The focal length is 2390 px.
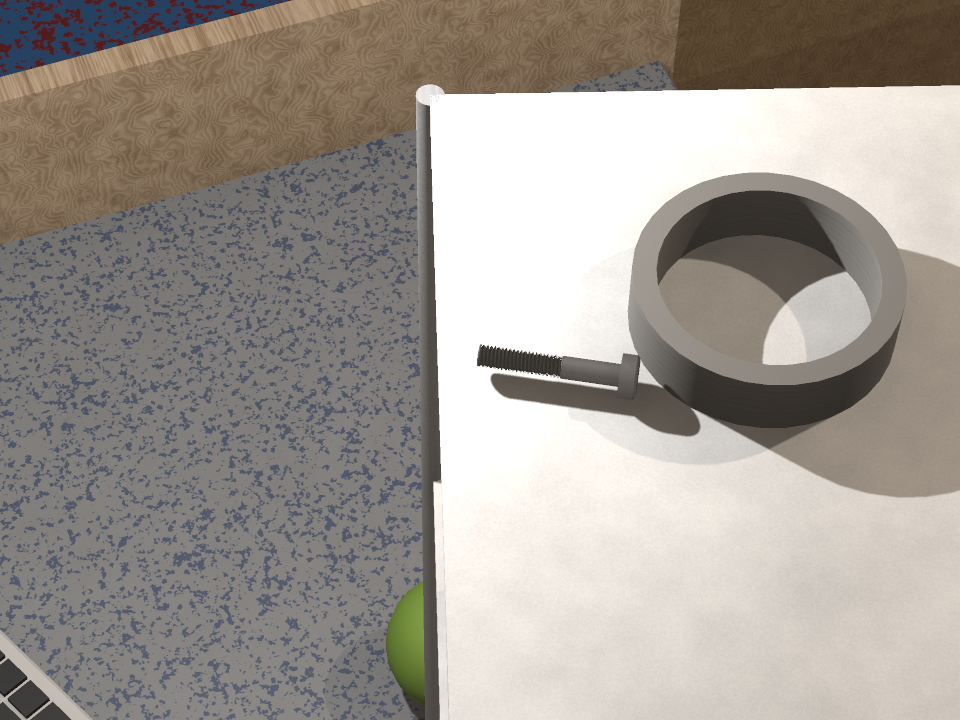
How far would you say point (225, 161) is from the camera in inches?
60.01

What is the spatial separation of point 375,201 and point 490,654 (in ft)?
2.674

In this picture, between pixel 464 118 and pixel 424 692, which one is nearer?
pixel 464 118

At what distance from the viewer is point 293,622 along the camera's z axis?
1.341m

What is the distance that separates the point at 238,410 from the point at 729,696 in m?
0.734

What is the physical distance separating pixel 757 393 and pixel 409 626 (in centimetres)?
51.7

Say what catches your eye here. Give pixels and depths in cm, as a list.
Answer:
- bolt (567, 368): 79.6 cm

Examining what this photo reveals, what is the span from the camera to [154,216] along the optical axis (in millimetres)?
1521

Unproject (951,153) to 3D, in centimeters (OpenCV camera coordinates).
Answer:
(17.2, -7.5, 87.1)

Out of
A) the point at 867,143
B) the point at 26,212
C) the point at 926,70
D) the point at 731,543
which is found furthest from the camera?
the point at 926,70

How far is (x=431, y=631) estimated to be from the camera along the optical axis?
1.185 metres

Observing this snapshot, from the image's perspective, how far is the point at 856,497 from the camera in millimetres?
779

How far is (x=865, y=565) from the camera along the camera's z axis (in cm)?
76.3

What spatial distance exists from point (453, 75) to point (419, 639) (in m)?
0.437

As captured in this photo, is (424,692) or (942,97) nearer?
(942,97)

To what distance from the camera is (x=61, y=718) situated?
1284 mm

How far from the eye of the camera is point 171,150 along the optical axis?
4.914 ft

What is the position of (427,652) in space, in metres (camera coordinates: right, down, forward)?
(-0.026, 0.148, 1.203)
